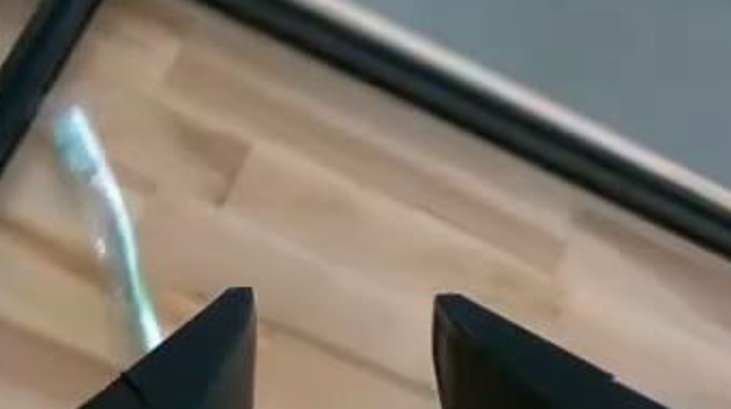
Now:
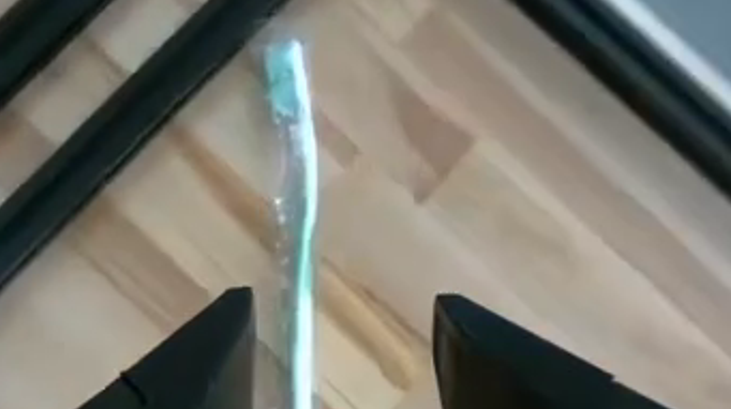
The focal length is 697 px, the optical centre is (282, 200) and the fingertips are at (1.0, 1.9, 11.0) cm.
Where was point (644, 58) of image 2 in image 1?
[362, 45]
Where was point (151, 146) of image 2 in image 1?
out of view
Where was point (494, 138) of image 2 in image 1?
[264, 137]
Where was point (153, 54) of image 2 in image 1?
out of view
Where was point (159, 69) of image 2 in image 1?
out of view
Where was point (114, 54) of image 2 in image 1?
out of view
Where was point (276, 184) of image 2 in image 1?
[94, 231]
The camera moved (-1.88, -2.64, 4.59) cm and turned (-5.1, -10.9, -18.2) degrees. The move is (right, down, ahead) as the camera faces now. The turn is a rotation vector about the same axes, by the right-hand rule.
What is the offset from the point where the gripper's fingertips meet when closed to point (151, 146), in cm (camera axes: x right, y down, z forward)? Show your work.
Match in image 1: out of view, so can't triangulate
Depth ≈ 29.4 cm
Right of the camera = (x - centre x) · depth / focal length = (151 - 282) · 29.4 / 697 = -5.5 cm
Down from the camera = (y - centre y) · depth / focal length = (146 - 200) · 29.4 / 697 = -2.3 cm
Offset = (right, down, depth) - fingertips = (-5.5, -2.3, 29.4) - (1.0, 1.9, 11.0) = (-6.5, -4.2, 18.4) cm
Would the fingertips close on that exact spot? no
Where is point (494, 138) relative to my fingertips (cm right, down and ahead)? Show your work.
Match in image 1: (264, 137)
Lens distortion: small
Without the rotation = (264, 137) rotated by (5.1, 10.9, 18.2) degrees = (427, 92)
Parallax in x = 427 - 494 = -67 px
Pixels from centre = 427 - 282 = 145 px
Depth = (focal length · move right - pixels from centre · move ahead) / parallax = (697 · (-1.88) - 145 · 4.59) / (-67) = (-1310.36 - 665.55) / (-67) = -1975.91 / (-67) = 29.5 cm
Right of the camera = (x - centre x) · depth / focal length = (494 - 282) · 29.5 / 697 = 9.0 cm
Down from the camera = (y - centre y) · depth / focal length = (138 - 200) · 29.5 / 697 = -2.6 cm
Offset = (right, down, depth) - fingertips = (9.0, -2.6, 29.5) - (1.0, 1.9, 11.0) = (8.0, -4.5, 18.5) cm
Would the fingertips close on that exact spot? no
